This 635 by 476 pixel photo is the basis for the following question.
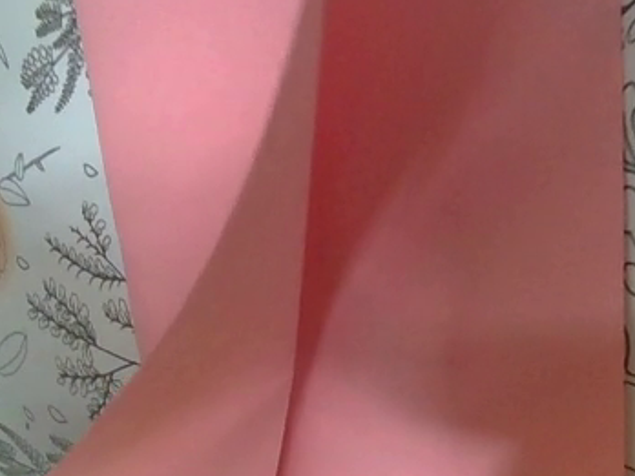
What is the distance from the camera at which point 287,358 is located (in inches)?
4.52

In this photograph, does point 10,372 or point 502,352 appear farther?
point 10,372

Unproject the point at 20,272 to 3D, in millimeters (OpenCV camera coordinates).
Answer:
(-68, 8, 171)

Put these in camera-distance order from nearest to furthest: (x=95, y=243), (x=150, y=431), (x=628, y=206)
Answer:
(x=628, y=206), (x=150, y=431), (x=95, y=243)

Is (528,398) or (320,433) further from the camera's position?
(320,433)

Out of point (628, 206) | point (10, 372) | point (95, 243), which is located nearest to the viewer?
point (628, 206)

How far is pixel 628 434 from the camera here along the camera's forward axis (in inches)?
3.38

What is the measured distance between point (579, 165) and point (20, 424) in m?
0.16

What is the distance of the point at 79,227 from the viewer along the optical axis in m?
0.15

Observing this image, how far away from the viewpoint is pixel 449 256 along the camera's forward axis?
9.7 cm

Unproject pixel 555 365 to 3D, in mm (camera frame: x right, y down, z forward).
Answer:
(31, 17, 90)

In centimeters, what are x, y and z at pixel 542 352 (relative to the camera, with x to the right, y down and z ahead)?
(3.0, 1.5, 9.1)

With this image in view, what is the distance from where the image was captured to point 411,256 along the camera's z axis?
0.329ft

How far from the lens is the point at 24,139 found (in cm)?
15.8

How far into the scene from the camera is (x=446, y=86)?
0.09 metres

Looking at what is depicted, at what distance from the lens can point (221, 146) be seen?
0.12 meters

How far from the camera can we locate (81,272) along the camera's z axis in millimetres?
155

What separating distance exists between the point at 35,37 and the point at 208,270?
0.216 ft

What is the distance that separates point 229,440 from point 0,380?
102 millimetres

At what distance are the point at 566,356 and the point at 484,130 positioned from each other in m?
0.03

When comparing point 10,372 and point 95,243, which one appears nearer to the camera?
point 95,243

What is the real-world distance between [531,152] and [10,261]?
0.13m

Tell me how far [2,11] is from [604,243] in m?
0.13
